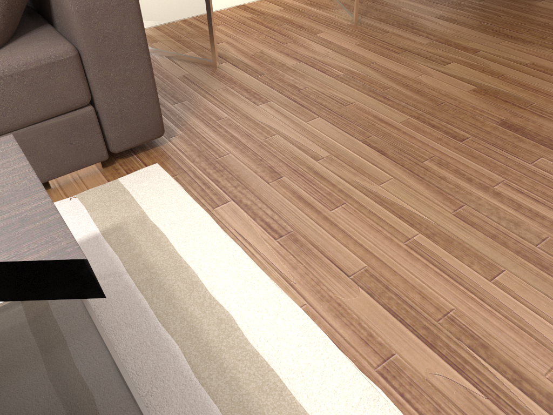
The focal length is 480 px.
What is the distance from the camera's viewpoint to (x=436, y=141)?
216 cm

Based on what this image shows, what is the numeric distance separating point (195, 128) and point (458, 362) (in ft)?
5.11

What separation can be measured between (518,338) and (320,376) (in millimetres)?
583

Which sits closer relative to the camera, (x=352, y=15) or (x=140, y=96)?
(x=140, y=96)

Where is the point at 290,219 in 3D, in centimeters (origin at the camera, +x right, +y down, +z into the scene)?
(5, 4, 178)

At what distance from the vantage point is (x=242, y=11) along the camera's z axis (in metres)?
3.61

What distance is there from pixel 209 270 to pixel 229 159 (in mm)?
665

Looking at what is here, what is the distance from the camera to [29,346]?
1.07 meters

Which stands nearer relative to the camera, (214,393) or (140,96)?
(214,393)

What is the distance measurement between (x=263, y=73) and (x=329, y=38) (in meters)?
0.66

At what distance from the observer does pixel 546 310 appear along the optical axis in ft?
4.71

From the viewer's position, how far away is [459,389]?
49.3 inches

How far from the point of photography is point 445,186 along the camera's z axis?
6.27 ft

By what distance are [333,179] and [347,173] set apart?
7 cm

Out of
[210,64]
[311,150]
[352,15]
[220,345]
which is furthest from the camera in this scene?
[352,15]

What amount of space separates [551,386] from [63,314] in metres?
1.25

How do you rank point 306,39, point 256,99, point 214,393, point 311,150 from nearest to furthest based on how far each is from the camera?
point 214,393 < point 311,150 < point 256,99 < point 306,39

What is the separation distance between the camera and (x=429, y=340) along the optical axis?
4.48 ft

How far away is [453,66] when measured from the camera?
109 inches

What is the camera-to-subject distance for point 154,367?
132cm

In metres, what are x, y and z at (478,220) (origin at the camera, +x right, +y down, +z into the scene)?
(0.74, 0.05, 1.75)

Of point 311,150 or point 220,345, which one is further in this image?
point 311,150

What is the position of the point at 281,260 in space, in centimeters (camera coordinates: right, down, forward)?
(2, 18, 162)
